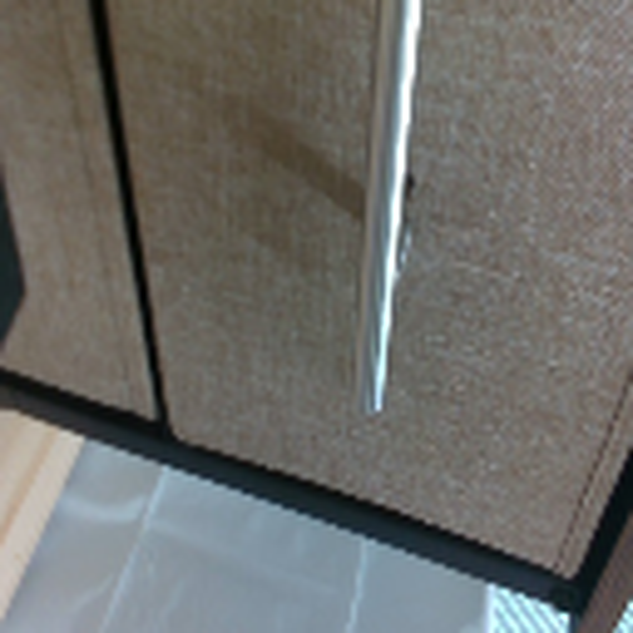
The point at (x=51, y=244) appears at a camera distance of 271 millimeters.
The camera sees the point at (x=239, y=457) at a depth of 304 millimeters.
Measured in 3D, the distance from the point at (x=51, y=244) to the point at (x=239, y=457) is 114 millimeters.
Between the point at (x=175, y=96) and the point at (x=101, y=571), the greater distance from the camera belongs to the point at (x=101, y=571).
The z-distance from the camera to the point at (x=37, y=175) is 253 millimeters.
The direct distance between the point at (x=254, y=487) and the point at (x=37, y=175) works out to 149 millimeters.
